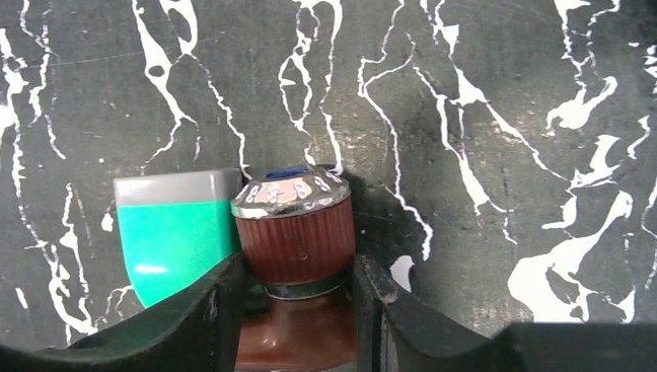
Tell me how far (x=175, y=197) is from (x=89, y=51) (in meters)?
0.076

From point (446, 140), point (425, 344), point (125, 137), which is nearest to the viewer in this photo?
point (425, 344)

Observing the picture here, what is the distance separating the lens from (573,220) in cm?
14.7

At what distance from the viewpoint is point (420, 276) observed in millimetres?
158

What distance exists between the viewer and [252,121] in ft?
0.541

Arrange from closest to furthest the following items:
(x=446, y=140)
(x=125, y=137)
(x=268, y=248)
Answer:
1. (x=268, y=248)
2. (x=446, y=140)
3. (x=125, y=137)

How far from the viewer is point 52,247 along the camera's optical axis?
18.6 centimetres

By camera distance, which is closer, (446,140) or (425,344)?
(425,344)

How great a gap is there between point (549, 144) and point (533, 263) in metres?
0.040

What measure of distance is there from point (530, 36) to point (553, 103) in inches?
0.90

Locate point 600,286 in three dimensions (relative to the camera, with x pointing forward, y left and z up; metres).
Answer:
(0.147, -0.092, -0.034)

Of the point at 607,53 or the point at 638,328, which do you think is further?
the point at 607,53

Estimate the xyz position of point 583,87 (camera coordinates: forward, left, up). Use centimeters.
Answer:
(14.4, -8.2, 3.1)

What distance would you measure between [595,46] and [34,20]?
8.20 inches

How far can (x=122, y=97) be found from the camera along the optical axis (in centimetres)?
17.4

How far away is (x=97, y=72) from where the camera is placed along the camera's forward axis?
0.575 feet

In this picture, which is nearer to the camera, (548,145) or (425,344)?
(425,344)

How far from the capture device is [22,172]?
0.186m

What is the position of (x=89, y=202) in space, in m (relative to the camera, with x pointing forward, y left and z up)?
(0.181, 0.100, -0.007)

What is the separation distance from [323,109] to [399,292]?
7.9cm

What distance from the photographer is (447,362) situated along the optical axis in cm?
4.4

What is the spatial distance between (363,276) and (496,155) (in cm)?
6.6

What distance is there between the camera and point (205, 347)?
87 mm
